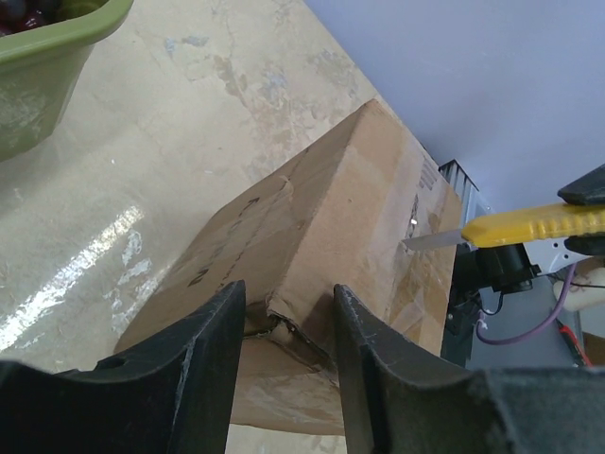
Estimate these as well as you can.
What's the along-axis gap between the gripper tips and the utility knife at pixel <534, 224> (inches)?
0.6
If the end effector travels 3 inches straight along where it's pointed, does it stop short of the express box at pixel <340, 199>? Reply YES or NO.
NO
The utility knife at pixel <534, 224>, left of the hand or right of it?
right
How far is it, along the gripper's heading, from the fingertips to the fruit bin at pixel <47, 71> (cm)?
11.3
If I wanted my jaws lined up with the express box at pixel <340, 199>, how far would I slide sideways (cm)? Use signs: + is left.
-2.4
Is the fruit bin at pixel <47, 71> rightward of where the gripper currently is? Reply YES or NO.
NO
